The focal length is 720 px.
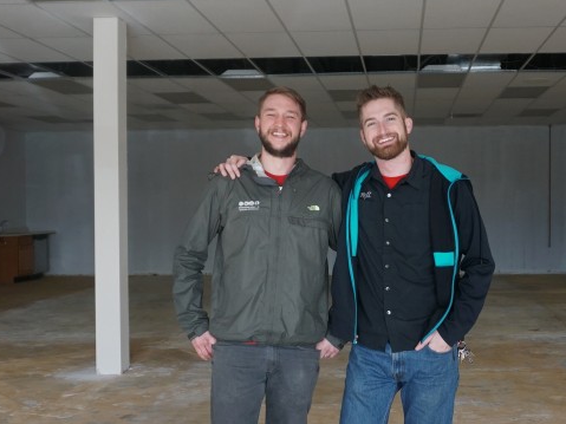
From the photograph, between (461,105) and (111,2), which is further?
(461,105)

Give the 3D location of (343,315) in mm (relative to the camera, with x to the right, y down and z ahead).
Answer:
(203, 343, 2362)

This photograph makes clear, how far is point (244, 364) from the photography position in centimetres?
235

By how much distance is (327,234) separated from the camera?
245 cm

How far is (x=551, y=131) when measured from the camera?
1323cm

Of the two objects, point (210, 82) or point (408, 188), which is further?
point (210, 82)

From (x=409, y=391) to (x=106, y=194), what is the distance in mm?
4036

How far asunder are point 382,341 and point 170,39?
5.07m

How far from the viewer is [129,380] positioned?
558 cm

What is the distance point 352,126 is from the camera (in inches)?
524

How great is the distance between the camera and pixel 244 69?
27.1 feet

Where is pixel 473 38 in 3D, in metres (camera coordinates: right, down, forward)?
(1.78, -1.62, 6.52)

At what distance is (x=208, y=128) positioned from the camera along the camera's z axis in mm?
13679

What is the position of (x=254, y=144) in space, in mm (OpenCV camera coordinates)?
(-508, -1289, 13864)

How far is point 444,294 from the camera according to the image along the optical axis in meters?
2.24

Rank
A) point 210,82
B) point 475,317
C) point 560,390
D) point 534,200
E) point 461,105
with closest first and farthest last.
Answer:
point 475,317 → point 560,390 → point 210,82 → point 461,105 → point 534,200

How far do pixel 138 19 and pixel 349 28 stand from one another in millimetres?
1776

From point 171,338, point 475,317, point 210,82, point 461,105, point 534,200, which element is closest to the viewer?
point 475,317

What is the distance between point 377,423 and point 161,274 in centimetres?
1227

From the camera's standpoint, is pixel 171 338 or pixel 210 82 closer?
pixel 171 338

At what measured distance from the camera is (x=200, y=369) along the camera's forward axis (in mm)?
5896

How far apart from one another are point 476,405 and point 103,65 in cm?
392

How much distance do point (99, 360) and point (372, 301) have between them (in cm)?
403
